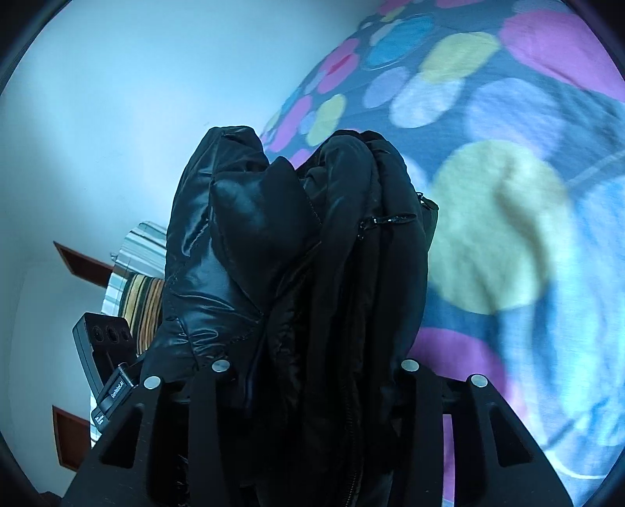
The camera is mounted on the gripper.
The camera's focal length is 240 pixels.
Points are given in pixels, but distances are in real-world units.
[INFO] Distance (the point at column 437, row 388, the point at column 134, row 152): 1.17 metres.
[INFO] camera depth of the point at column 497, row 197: 0.11 metres.
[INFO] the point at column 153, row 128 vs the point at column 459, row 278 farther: The point at column 153, row 128.
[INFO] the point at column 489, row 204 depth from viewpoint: 0.11 metres.
